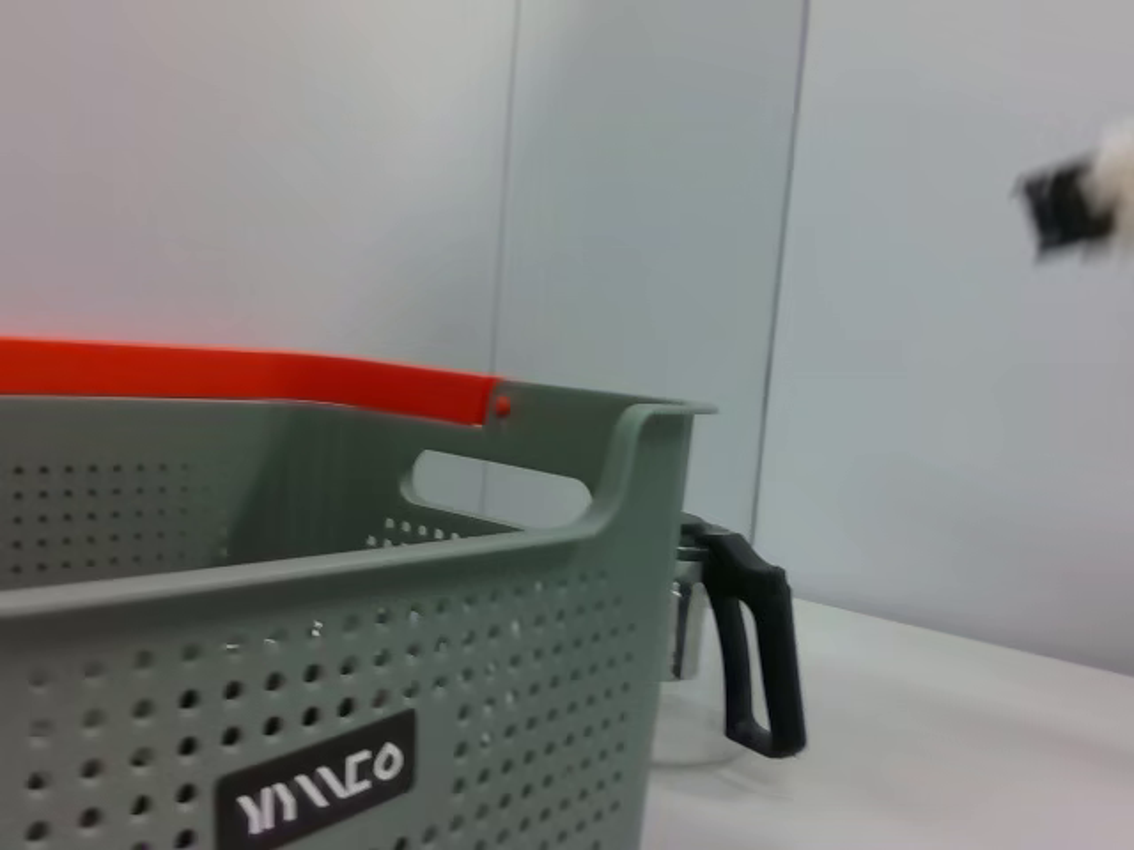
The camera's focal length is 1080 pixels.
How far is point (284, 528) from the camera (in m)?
0.521
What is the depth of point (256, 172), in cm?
52.3
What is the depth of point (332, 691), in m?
0.257
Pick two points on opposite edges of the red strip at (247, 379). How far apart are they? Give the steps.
Real size: about 2.3 cm
Endpoints: (246, 399), (249, 351)
Apparent size = sqrt((249 - 246)^2 + (399 - 351)^2) = 48 px
